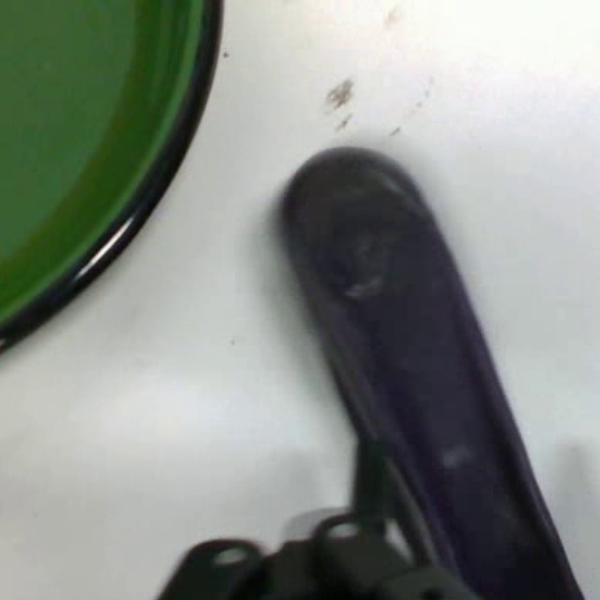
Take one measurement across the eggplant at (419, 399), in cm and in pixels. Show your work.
Actual size ≈ 3.9 cm
Edges: (354, 425), (496, 369)
Size in pixels = √((496 - 354)² + (425 - 369)²) = 153 px
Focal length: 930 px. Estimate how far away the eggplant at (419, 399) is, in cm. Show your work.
Distance from the camera = focal length · actual size / size in pixels = 930 · 3.9 / 153 = 23.7 cm
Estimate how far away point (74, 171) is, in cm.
24.6
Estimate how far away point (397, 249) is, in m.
0.241
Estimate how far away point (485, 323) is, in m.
0.250
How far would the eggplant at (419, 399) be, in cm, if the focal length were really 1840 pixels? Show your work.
Distance from the camera = focal length · actual size / size in pixels = 1840 · 3.9 / 153 = 46.9 cm
